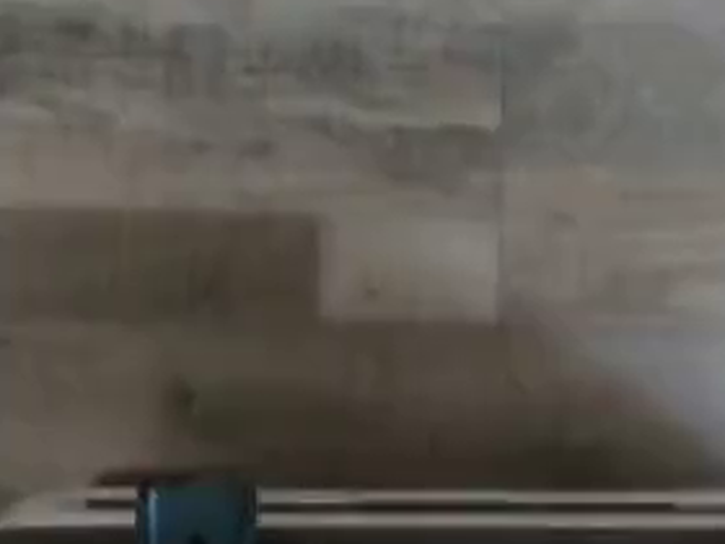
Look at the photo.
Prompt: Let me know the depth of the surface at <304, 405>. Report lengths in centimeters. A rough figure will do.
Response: roughly 93 cm

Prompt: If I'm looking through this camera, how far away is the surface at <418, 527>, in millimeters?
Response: roughly 593 mm

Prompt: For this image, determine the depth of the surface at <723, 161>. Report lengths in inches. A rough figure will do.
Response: roughly 36 in

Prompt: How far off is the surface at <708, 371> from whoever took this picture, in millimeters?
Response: roughly 914 mm

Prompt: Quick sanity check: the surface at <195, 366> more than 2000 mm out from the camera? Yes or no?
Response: no

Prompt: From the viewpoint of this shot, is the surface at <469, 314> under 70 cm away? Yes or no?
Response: no

